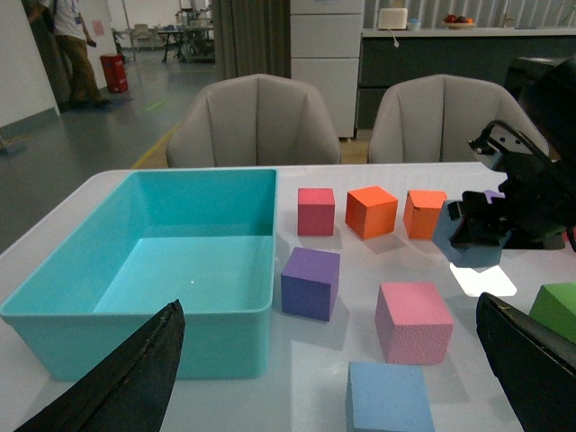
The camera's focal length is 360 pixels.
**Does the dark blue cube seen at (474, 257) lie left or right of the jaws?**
That's right.

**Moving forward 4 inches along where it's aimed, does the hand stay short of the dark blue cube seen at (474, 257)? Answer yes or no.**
yes

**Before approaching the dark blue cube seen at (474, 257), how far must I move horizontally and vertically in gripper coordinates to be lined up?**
Move 7.7 inches to the right and 6.3 inches down.

